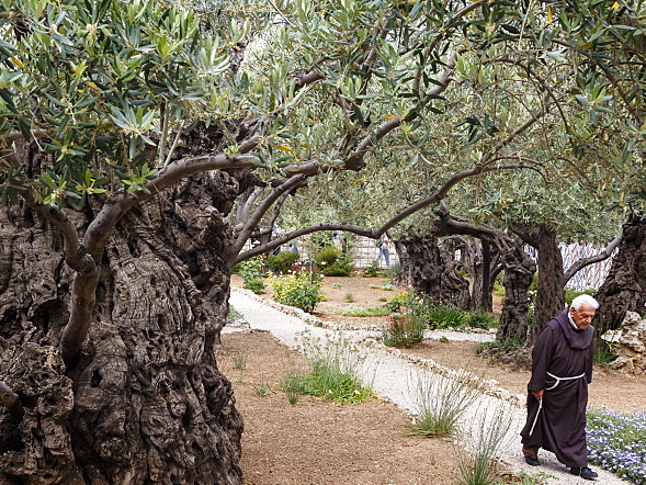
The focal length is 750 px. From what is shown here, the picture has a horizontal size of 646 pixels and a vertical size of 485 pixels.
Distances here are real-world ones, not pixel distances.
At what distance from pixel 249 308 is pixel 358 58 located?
638 inches

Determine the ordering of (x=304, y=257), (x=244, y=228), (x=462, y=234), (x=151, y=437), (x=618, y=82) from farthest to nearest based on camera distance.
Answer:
1. (x=304, y=257)
2. (x=462, y=234)
3. (x=244, y=228)
4. (x=151, y=437)
5. (x=618, y=82)

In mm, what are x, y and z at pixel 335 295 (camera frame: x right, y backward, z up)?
(366, -23807, -1695)

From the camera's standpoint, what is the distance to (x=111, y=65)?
272 centimetres

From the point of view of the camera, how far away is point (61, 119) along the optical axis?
2.73 metres

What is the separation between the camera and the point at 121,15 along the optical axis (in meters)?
2.79

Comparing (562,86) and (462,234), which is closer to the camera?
(562,86)

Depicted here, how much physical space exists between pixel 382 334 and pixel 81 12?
43.7 feet

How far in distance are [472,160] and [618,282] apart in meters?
8.20

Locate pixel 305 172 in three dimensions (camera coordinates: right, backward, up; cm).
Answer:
(-10, -413, 38)

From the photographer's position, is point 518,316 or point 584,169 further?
point 518,316

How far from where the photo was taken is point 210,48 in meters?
3.08

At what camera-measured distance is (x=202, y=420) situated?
4.96 meters

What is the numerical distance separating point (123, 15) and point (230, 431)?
3571 mm

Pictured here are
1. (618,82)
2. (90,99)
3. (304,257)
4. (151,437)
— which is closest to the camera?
(90,99)

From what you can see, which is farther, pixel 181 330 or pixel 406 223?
pixel 406 223

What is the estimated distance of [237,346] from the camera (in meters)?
13.4

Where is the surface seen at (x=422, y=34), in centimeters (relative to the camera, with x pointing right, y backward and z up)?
(48, -377, 101)

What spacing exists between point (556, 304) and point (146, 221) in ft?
29.8

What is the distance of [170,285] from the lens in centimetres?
501

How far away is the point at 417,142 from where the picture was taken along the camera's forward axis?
4.45 m

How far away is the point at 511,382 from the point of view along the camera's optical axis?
38.1 feet

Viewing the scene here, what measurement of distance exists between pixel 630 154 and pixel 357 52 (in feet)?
4.75
